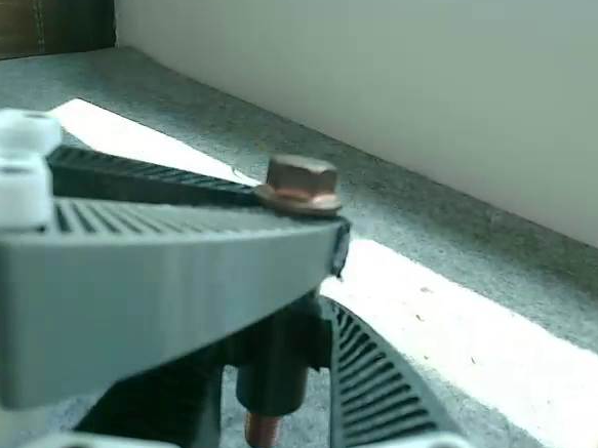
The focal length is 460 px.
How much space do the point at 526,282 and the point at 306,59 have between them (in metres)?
0.332

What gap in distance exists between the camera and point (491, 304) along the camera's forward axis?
33.4cm

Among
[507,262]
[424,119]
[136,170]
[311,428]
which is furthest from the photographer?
[424,119]

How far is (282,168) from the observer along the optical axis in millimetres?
104

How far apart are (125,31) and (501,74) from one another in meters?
0.545

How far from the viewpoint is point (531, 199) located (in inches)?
17.32

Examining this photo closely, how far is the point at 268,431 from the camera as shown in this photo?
0.385ft

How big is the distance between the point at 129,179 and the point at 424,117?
16.65 inches

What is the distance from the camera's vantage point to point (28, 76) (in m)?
0.565

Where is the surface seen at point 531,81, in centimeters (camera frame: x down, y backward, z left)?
(-12.4, -40.1, -20.3)

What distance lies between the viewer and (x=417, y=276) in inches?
13.74

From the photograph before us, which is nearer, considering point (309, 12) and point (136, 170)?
point (136, 170)

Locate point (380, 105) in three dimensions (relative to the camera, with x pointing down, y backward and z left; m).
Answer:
(-0.128, -0.494, -0.087)

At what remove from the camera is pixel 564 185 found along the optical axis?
0.418 meters

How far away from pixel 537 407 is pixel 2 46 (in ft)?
2.374

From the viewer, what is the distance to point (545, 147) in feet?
1.363

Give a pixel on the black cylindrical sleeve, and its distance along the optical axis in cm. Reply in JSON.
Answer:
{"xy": [271, 375], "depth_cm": 10.9}

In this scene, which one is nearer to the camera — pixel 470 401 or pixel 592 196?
pixel 470 401
